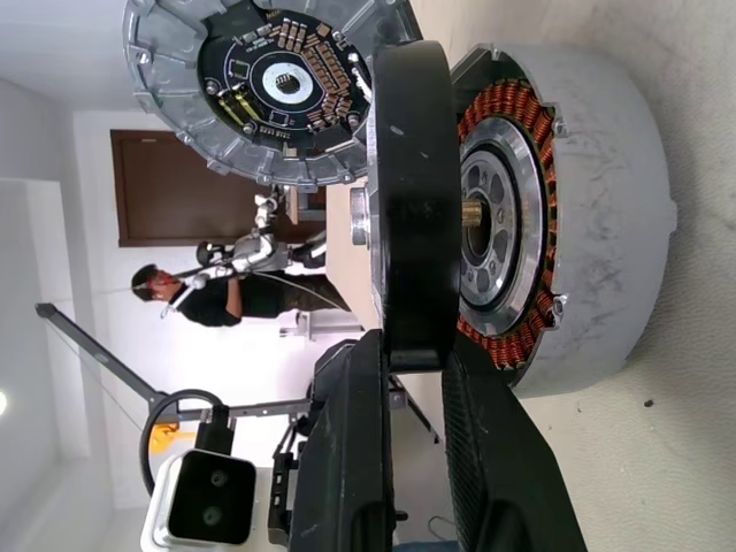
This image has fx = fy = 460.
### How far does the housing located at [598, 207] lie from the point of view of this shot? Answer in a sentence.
It's 8.7 centimeters away.

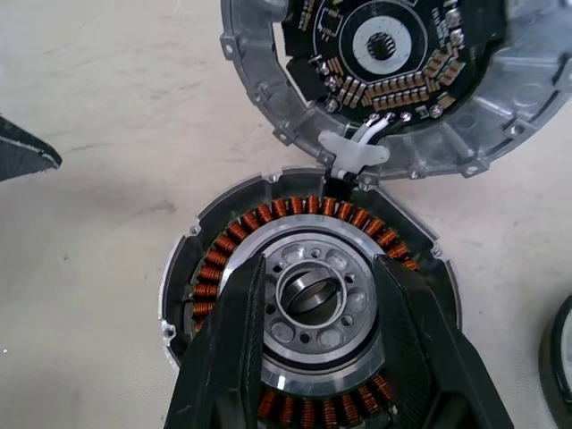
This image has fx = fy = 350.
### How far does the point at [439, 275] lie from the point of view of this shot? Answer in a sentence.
It's 11.4 centimeters away.

